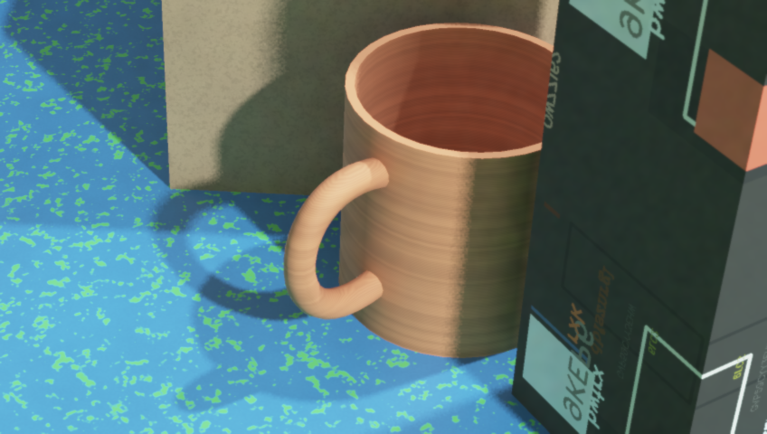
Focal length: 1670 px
<question>Would you say pixel 70,190 is behind the mug at pixel 428,202, depth-wise, from the camera's view?</question>
<answer>yes</answer>
<question>What distance separates pixel 673,314 from the mug at pixel 428,202 in centimetres?</question>
<answer>9.7</answer>
<question>Of pixel 673,314 and pixel 408,16, which has the smaller depth?</question>
<answer>pixel 673,314</answer>
<question>Please estimate how far pixel 535,283 lies from pixel 408,16. Give it in centimetres.</question>
<answer>11.7</answer>
<question>How far into the scene is pixel 646,77, counting from the camera in centimetres?</question>
<answer>42.7</answer>
<question>Estimate the distance between the camera and pixel 636,391. Give it in centimetres.</question>
<answer>47.5</answer>
<question>Distance of pixel 668,293 from the lens in centimetres?</question>
<answer>44.7</answer>
